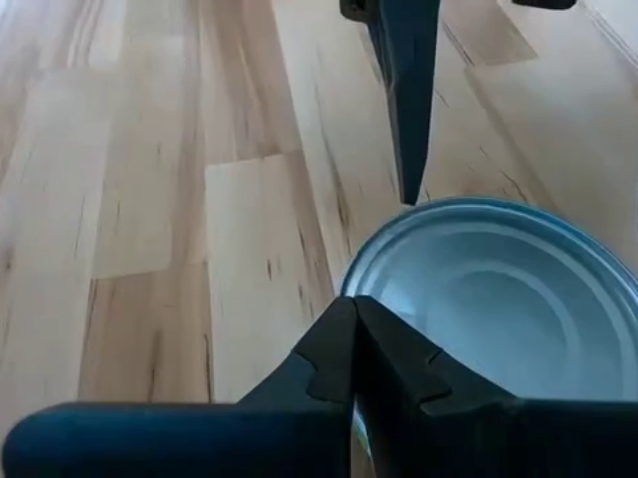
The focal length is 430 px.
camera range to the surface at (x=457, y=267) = 12.7 centimetres
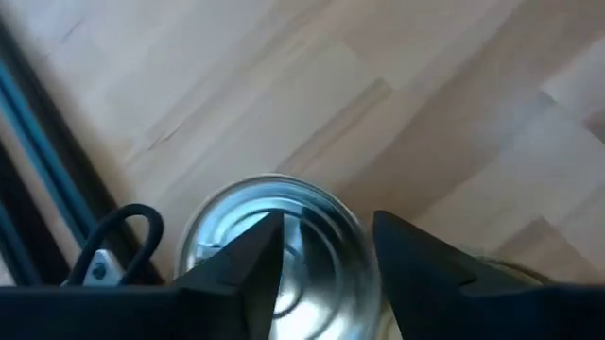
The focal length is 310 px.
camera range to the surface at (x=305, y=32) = 17.0 centimetres
